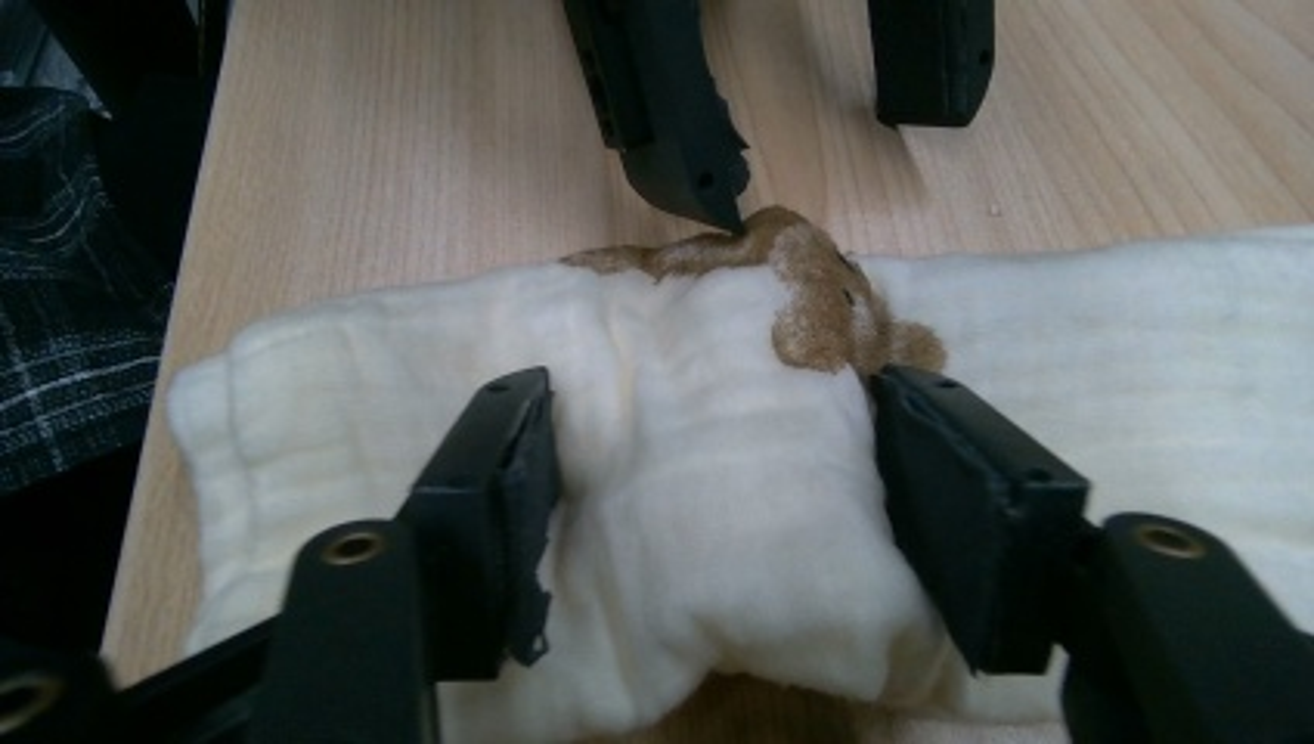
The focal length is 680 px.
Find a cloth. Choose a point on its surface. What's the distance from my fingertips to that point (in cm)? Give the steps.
Where the fingertips would meet: at (709, 411), depth ≈ 11.2 cm
Cloth: at (723, 565), depth ≈ 7.0 cm
Forward = object depth − fingertip depth = 7.0 − 11.2 = -4.2 cm
Right of the fingertips ≈ -0.2 cm
Down from the fingertips ≈ 1.4 cm
Distance = √(forward² + right² + down²) = √((-4.2)² + (-0.2)² + 1.4²) = 4.4 cm
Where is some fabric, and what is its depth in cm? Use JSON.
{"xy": [51, 190], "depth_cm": 19.9}
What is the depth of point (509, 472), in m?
0.067
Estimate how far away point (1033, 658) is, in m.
0.065
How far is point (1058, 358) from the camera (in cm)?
9.4
